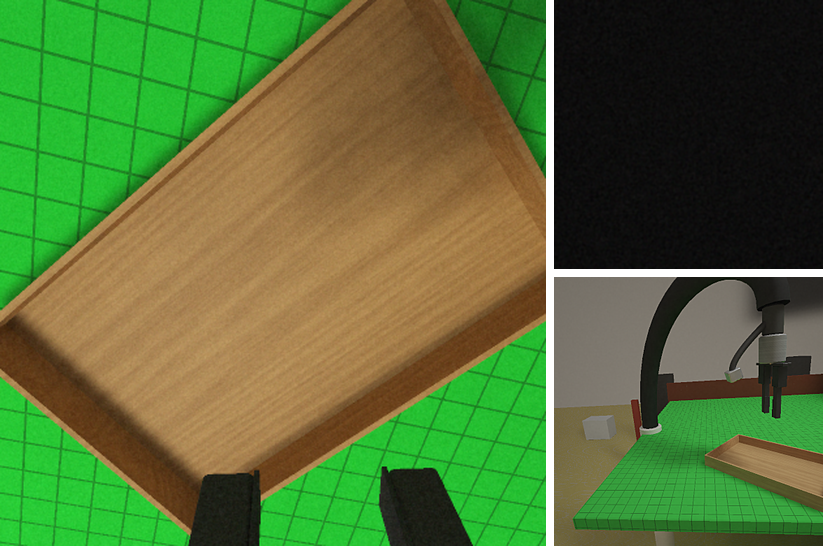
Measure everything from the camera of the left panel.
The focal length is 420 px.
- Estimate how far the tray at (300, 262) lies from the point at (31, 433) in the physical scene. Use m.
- The real-world distance between the point at (31, 433) and the tray at (300, 262) is approximately 0.204 m.
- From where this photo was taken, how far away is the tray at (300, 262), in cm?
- Relative to the camera, the tray at (300, 262) sits at a depth of 23.3 cm.
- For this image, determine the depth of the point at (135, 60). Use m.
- Looking through the camera, the point at (135, 60) is about 0.208 m away.
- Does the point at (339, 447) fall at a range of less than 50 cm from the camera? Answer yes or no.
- yes
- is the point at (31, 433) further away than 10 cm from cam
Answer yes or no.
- yes
